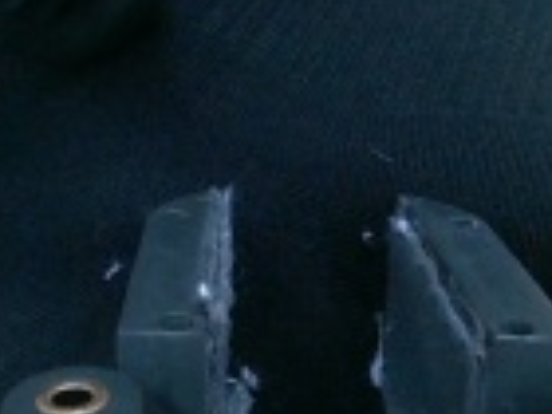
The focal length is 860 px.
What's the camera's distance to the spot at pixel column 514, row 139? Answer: roughly 111 mm
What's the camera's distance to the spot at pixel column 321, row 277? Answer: roughly 100 mm
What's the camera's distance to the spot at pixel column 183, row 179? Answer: roughly 106 mm
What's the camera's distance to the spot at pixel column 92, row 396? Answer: roughly 67 mm
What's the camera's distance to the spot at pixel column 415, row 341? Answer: roughly 85 mm
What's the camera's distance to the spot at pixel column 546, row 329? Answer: roughly 71 mm
